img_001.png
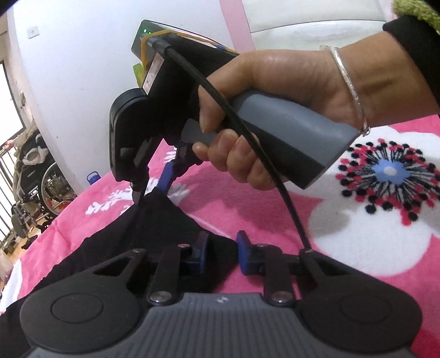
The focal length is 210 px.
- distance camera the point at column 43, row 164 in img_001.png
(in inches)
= 41.7
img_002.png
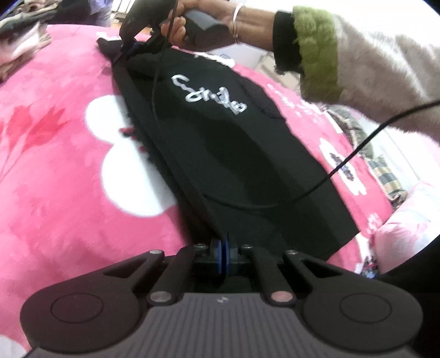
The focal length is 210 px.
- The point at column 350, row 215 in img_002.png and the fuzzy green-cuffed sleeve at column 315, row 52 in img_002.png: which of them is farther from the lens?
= point at column 350, row 215 in img_002.png
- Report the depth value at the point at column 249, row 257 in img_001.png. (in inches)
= 3.9
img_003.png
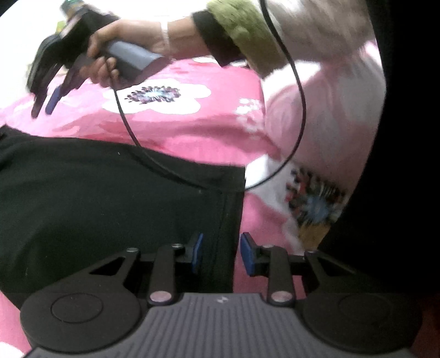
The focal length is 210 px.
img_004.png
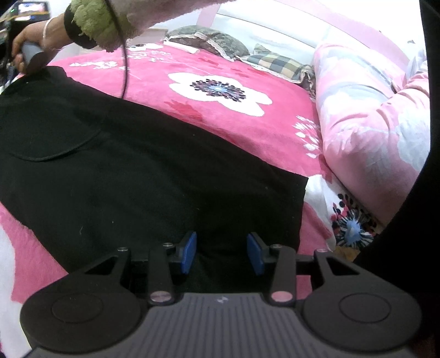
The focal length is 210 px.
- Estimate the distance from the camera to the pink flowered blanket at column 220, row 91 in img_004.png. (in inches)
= 16.6
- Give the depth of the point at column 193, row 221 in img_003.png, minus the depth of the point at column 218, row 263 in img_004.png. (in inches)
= 1.3
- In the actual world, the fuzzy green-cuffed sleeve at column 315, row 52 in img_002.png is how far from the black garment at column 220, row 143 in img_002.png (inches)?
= 7.0
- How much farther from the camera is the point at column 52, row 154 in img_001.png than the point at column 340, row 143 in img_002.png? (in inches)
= 7.9
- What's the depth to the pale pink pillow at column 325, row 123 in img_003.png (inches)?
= 8.2
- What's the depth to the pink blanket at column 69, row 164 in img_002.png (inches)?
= 6.5
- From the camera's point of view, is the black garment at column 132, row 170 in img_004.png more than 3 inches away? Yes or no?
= yes
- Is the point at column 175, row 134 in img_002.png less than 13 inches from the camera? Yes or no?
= yes
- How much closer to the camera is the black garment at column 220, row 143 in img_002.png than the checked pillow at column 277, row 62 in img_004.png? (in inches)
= 19.2
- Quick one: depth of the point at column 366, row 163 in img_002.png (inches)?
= 33.9
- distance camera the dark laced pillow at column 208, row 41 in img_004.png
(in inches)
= 30.2
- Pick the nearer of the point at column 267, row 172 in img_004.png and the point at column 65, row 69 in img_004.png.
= point at column 267, row 172 in img_004.png
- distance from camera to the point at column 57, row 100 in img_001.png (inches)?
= 31.9
